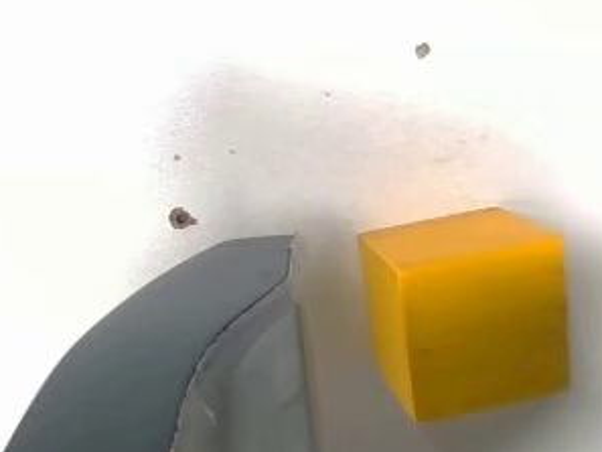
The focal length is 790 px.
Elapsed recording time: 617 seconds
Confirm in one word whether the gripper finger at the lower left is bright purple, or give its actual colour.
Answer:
Grey
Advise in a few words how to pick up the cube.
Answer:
Grip two opposite sides gently.
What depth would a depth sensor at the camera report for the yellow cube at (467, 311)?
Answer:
~187 millimetres.
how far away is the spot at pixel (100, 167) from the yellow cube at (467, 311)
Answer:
~98 millimetres.
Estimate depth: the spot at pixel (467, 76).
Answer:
~213 millimetres.
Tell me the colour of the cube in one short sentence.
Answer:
The cube is yellow-orange.
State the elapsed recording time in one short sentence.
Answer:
The elapsed recording time is 617 seconds.
